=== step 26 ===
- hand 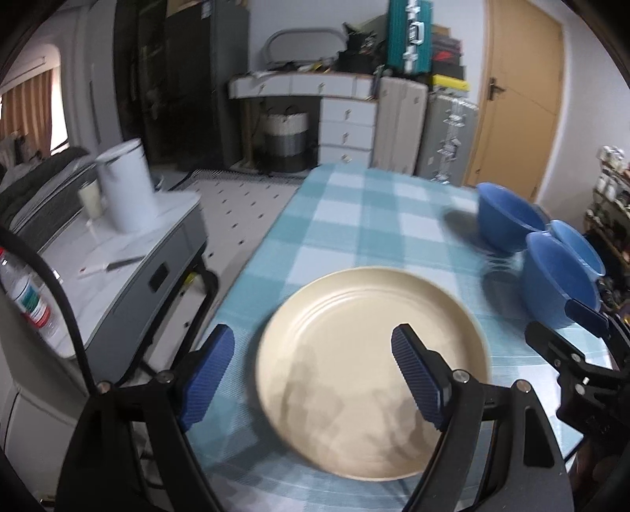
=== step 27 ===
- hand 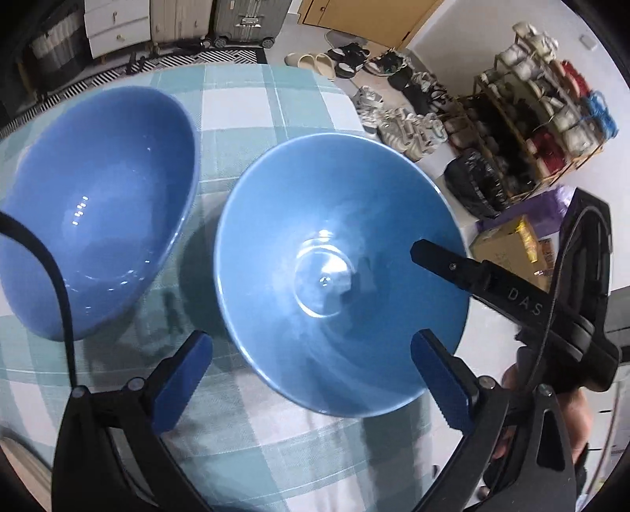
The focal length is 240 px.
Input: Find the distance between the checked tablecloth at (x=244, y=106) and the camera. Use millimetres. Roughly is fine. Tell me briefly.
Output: 226 mm or so.
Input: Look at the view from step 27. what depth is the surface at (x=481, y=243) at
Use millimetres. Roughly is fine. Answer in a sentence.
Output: It's about 892 mm away.
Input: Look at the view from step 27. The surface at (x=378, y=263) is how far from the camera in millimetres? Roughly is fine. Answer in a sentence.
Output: I'd say 202 mm.
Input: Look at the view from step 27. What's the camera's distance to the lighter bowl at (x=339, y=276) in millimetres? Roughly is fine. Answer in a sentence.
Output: The depth is 200 mm.
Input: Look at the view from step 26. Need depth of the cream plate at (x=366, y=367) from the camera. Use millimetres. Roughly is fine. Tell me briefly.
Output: Depth: 200 mm.
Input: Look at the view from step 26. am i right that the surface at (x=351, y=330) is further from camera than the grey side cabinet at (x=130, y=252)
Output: Nope
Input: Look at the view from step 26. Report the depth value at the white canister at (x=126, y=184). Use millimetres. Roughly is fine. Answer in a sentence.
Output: I'd say 426 mm.
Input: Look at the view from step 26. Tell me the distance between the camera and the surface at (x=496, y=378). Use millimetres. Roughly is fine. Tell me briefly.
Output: 183 mm, roughly.
